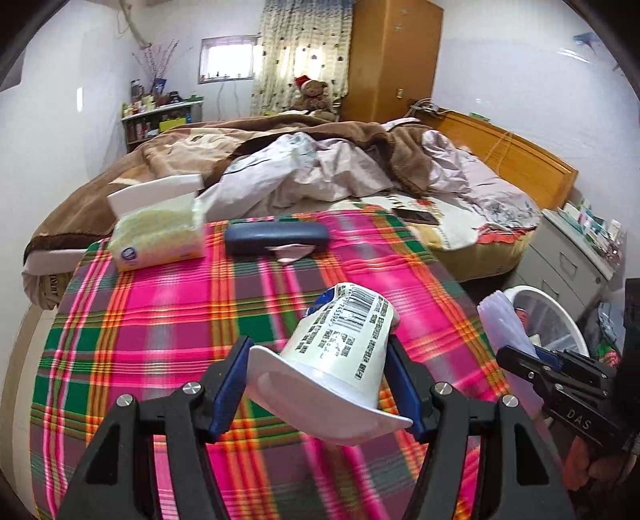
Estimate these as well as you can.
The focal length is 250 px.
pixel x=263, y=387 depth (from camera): 0.095 m
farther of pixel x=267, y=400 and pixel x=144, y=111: Pixel x=144, y=111
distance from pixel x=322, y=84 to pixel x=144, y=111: 1.697 m
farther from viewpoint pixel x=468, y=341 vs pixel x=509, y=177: Pixel x=509, y=177
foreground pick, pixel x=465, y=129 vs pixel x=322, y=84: Pixel x=465, y=129
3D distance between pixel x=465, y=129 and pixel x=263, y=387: 1.874 m
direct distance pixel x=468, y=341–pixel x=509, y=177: 1.338 m
